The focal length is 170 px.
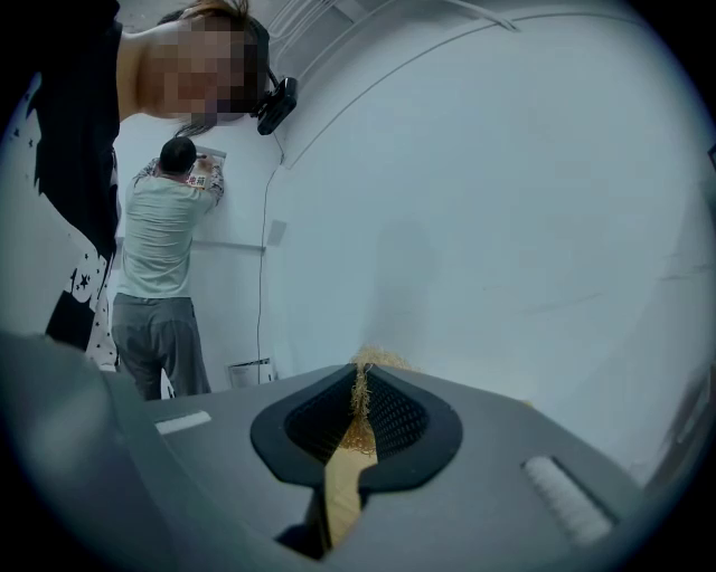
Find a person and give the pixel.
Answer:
(162, 280)

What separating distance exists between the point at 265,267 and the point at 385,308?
0.93 meters

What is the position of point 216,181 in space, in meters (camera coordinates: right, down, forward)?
(-0.920, -0.634, 0.775)

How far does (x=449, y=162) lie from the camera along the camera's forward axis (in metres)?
0.41

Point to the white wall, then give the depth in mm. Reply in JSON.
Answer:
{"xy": [481, 225], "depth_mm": 368}

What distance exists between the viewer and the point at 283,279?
108.6cm

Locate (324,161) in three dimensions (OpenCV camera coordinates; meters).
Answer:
(-0.206, -0.664, 0.806)

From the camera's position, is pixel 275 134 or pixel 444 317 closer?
pixel 444 317

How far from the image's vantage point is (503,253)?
334 millimetres

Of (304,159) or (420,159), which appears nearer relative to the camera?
(420,159)

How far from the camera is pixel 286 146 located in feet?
3.85

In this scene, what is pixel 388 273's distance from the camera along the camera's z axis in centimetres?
56.0

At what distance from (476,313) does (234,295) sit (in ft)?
4.02

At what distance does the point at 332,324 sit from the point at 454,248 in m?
0.59

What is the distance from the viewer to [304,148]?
966 mm

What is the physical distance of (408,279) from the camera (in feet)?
1.68

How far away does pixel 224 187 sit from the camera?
876 mm

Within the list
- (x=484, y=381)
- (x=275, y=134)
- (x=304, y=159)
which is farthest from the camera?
(x=275, y=134)

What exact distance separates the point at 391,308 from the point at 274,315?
2.920ft
